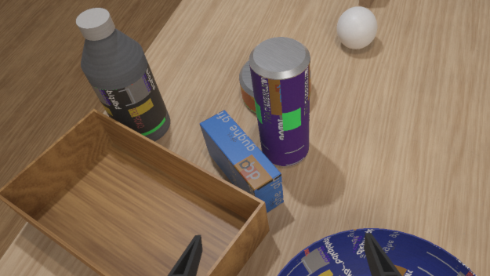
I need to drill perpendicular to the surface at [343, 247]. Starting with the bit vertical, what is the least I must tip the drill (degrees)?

65

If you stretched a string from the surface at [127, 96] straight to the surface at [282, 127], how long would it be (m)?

0.16

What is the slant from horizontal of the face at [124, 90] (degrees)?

90

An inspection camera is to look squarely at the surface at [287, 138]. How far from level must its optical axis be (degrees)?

0

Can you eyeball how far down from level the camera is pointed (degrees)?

50

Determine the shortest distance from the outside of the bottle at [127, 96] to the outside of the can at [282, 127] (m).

0.12

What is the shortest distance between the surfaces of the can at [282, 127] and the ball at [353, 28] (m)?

0.15

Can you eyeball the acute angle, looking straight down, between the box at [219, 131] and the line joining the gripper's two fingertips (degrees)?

55

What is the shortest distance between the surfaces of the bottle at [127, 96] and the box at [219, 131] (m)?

0.06

